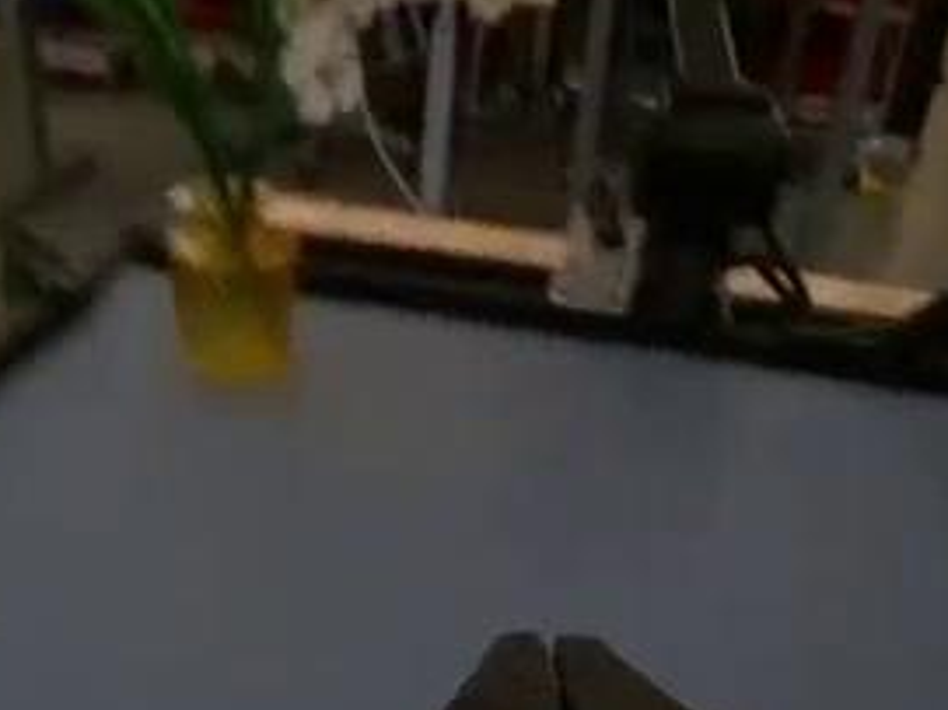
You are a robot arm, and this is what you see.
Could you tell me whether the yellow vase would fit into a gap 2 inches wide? No
